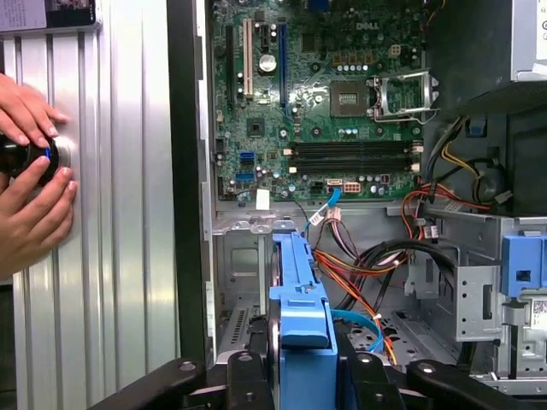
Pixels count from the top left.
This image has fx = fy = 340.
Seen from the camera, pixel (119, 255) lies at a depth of 42.8 centimetres.
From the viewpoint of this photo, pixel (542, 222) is 25.2 centimetres away.
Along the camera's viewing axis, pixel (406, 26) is 38.5 centimetres out.
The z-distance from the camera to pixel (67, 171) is 40.6 centimetres.
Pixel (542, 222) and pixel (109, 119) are 45.5 centimetres apart.
